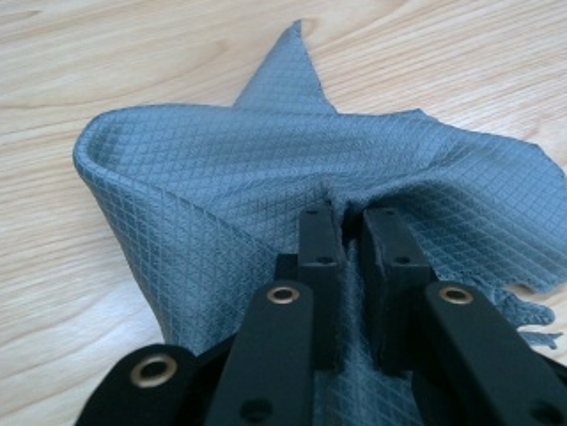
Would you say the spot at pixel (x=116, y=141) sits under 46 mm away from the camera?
No

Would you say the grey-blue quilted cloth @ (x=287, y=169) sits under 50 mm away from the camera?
No

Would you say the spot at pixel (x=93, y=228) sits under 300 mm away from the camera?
Yes

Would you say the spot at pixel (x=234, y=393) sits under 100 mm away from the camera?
Yes

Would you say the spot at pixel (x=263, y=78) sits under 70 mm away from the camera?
No

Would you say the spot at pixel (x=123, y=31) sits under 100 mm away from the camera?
No

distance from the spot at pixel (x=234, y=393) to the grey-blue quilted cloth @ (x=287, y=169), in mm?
76 mm

